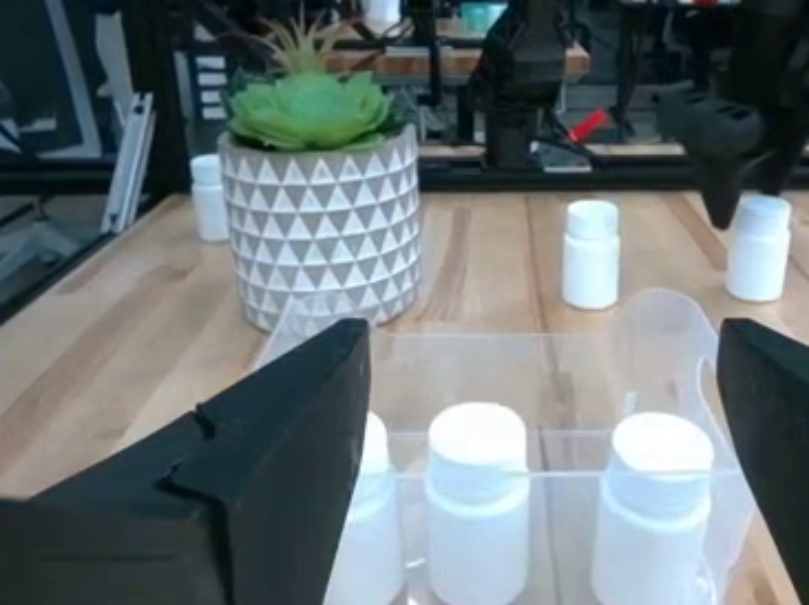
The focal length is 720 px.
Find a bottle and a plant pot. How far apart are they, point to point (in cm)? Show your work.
Bottle: at (476, 478), depth ~ 25.1 cm
Plant pot: at (323, 206), depth ~ 43.9 cm
Difference in the image plane ~ 14.2 cm
Depth difference = 43.9 - 25.1 = 18.8 cm
Distance = sqrt(difference in the image plane**2 + depth difference**2) = sqrt(14.2**2 + 18.8**2) = 23.6 cm
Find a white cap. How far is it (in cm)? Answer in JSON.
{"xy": [593, 215], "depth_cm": 50.1}
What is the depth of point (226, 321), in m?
0.50
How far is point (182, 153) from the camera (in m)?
0.74
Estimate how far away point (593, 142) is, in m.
0.83
